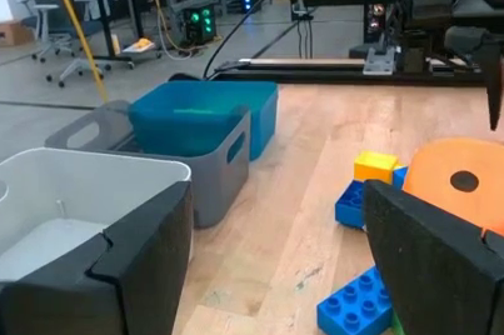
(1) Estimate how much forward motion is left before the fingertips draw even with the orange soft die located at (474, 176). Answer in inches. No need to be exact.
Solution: 6 inches
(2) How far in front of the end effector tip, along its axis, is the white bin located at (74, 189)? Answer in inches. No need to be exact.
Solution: 10 inches
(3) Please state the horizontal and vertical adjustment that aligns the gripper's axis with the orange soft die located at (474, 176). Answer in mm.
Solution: 148 millimetres right / 70 millimetres down
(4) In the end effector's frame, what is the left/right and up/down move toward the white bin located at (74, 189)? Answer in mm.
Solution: 174 millimetres left / 146 millimetres down
